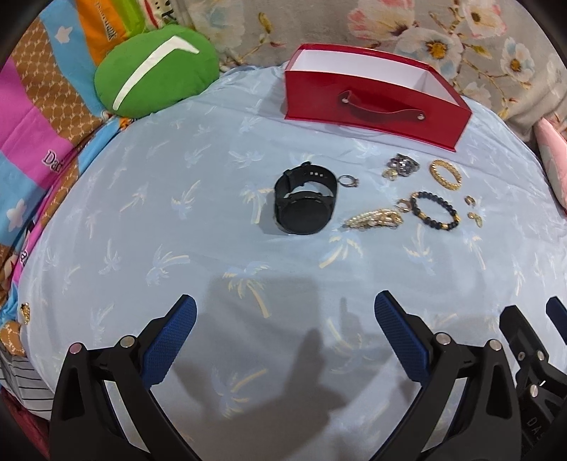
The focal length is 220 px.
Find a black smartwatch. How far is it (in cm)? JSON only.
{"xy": [302, 213], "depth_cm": 18.8}
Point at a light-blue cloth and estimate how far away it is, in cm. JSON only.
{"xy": [286, 367], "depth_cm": 14.1}
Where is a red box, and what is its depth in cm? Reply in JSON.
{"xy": [333, 83], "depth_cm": 26.9}
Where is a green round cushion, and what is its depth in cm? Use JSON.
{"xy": [160, 67], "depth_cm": 37.3}
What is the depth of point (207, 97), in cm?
43.1
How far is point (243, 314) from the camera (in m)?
0.165
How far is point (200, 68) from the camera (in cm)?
44.9
